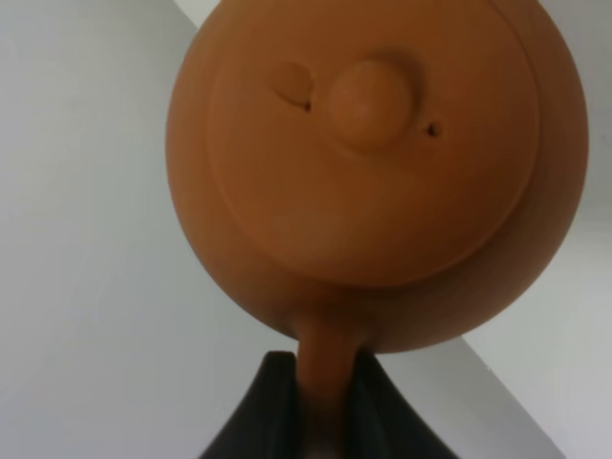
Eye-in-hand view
> Along the viewing direction, how far away is pixel <112, 130>?
17.2 inches
> Tell me how far into the scene pixel <119, 173> sits, measured from the camera.
17.2 inches
> Would you say pixel <39, 356> sits under 6.4 inches away from the camera?
nope
> which one closer to camera, pixel <269, 423> or pixel <135, 205>?
pixel <269, 423>
> Tell me the distance from the viewpoint to pixel <26, 360>.
15.8 inches
> Let me know the depth of pixel <57, 319>.
16.1 inches
